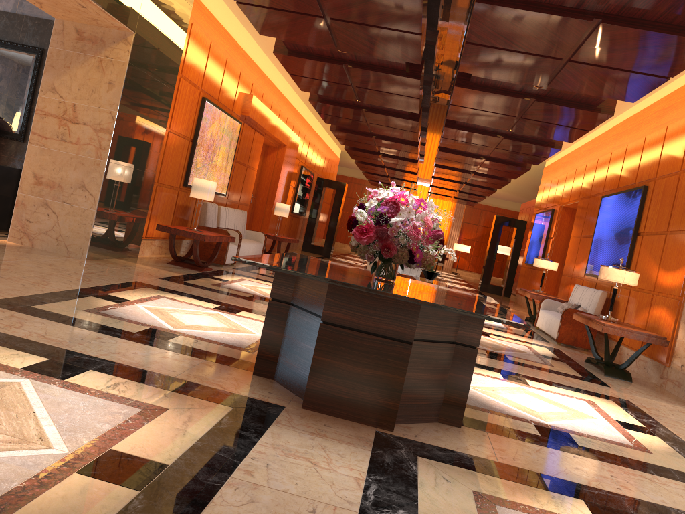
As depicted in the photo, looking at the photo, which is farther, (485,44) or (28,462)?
(485,44)

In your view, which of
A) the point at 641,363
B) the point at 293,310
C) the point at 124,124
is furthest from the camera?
the point at 641,363

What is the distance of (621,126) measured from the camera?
10.7m

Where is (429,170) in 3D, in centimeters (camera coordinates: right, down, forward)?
(368, -262, 2497)

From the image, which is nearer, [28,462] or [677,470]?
[28,462]

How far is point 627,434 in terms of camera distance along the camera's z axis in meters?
4.31

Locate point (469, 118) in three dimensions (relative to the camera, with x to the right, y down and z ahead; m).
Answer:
(2.14, -1.93, 9.94)

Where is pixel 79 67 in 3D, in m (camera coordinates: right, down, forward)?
(-3.13, -1.97, 7.06)

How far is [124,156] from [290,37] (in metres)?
2.59

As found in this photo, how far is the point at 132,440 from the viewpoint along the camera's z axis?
7.88 ft

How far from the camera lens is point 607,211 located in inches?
401

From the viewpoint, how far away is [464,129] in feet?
36.3

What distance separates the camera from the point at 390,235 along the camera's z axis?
3650mm

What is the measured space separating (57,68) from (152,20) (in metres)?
1.27

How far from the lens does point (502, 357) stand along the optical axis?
6.61 m

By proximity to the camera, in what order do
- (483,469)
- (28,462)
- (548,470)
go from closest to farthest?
(28,462) < (483,469) < (548,470)

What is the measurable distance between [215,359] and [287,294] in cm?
69

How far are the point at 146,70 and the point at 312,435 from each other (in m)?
5.90

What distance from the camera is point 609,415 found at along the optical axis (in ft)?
15.7

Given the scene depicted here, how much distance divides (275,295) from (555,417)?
228 centimetres

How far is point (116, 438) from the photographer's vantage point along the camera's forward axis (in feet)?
7.83

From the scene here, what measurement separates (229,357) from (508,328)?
6.75 meters

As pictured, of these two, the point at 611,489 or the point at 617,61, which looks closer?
the point at 611,489
